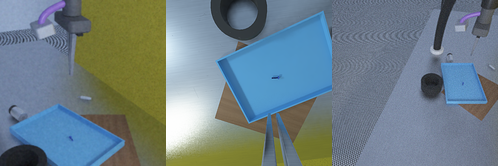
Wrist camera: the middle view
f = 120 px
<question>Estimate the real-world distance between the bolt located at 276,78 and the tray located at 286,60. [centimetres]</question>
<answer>5.3 centimetres.</answer>
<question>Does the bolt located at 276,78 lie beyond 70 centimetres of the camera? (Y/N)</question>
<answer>N.</answer>
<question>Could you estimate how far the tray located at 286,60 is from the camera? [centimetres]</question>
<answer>30.9 centimetres.</answer>
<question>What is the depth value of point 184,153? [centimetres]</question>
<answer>42.3 centimetres.</answer>
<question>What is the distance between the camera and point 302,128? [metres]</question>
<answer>0.358 metres.</answer>
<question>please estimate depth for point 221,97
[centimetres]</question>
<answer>35.9 centimetres.</answer>
